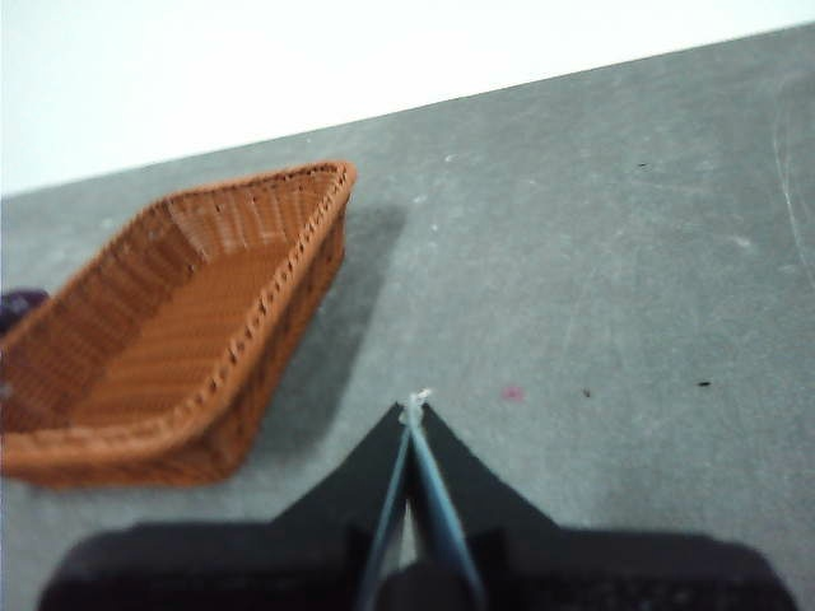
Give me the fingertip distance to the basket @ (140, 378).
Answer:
31.0 cm, roughly.
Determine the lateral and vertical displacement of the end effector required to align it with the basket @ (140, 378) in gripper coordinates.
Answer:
You'd move 18.3 cm left and 11.2 cm down.
